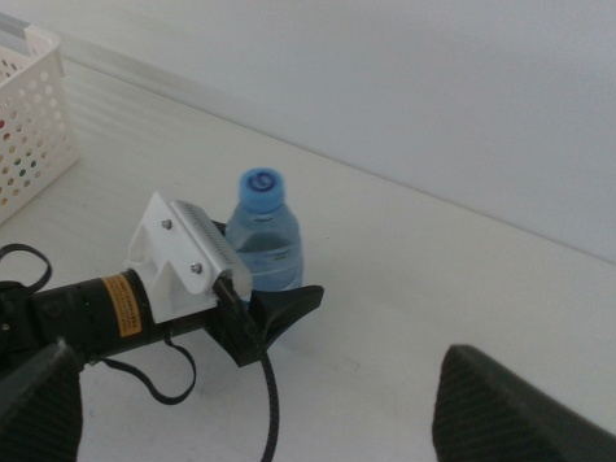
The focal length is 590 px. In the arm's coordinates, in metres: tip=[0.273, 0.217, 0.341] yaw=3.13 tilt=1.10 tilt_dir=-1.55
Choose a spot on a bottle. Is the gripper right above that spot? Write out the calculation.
Bottle: pixel (265, 234)
Where the gripper would land: below the picture
Error right in the picture ≈ 0.008 m
Error up in the picture ≈ 0.218 m
Picture right, in the arm's axes = (cos(yaw), sin(yaw)) = (cos(3.13), sin(3.13)) = (-1.000, 0.012)
Picture up, in the arm's axes = (-sin(yaw), cos(yaw)) = (-0.012, -1.000)
Move = error right × picture right + error up × picture up = 0.008 × (-1.000, 0.012) + 0.218 × (-0.012, -1.000) = (-0.011, -0.218) m
Goal = tip + move = (0.273, 0.217) + (-0.011, -0.218) = (0.262, -0.001) m
Length of the move = √((-0.011)² + (-0.218)²) = 0.218 m
Lined up (within 0.02 m)? 0.218 ≥ 0.02, so no
